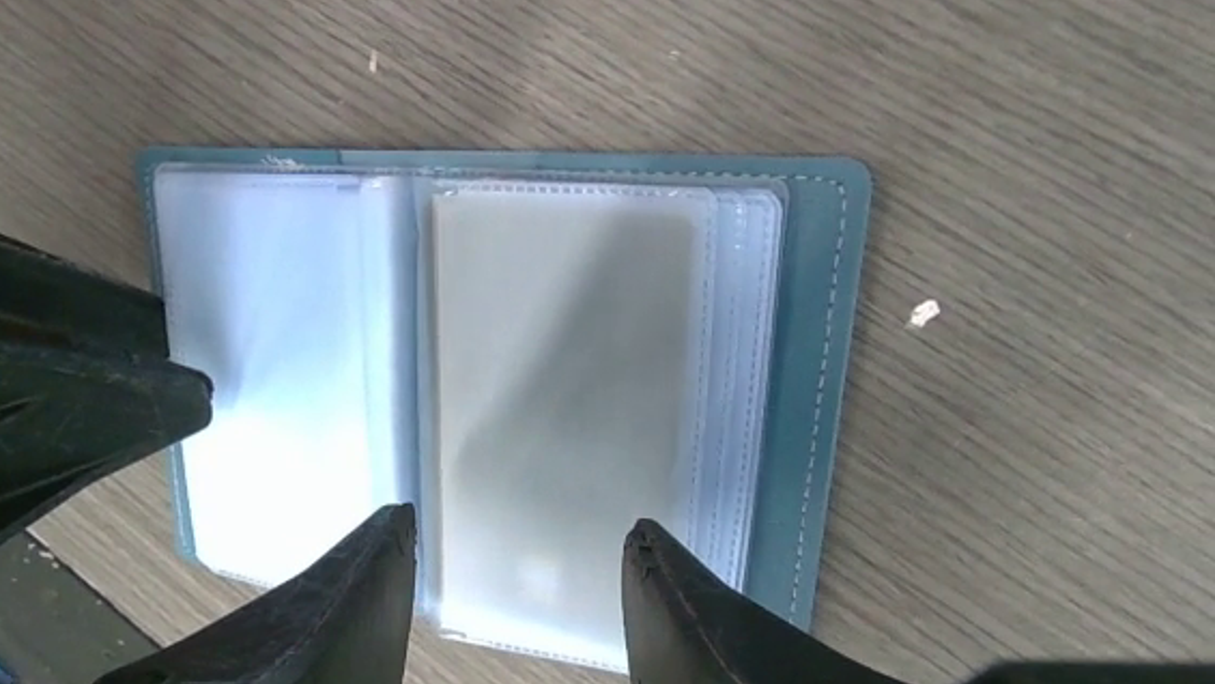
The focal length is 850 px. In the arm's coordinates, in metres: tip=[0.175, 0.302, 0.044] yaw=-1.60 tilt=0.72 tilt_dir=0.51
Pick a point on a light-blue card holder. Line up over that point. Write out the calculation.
Light-blue card holder: at (549, 349)
Where the gripper would land: (556, 500)
Gap right in the image ≈ -0.001 m
Gap up in the image ≈ 0.030 m
Image right, in the arm's axes = (cos(yaw), sin(yaw)) = (cos(-1.60), sin(-1.60)) = (-0.029, -1.000)
Image up, in the arm's axes = (-sin(yaw), cos(yaw)) = (1.000, -0.029)
Move = gap right × image right + gap up × image up = -0.001 × (-0.029, -1.000) + 0.030 × (1.000, -0.029) = (0.030, 0.000) m
Goal = tip + move = (0.175, 0.302) + (0.030, 0.000) = (0.205, 0.302) m
Distance to move = √(0.030² + 0.000²) = 0.030 m
Lined up already (within 0.02 m)? 0.030 ≥ 0.02, so no
